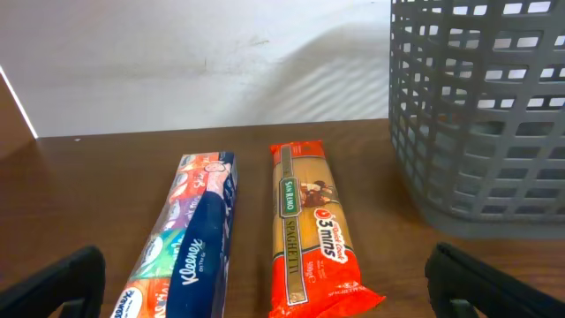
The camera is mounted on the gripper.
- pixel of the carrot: carrot not found
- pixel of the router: not visible
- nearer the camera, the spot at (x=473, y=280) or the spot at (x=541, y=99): the spot at (x=473, y=280)
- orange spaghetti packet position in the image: (x=314, y=238)
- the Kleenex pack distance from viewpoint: 25.4 centimeters
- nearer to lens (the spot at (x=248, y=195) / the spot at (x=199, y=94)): the spot at (x=248, y=195)
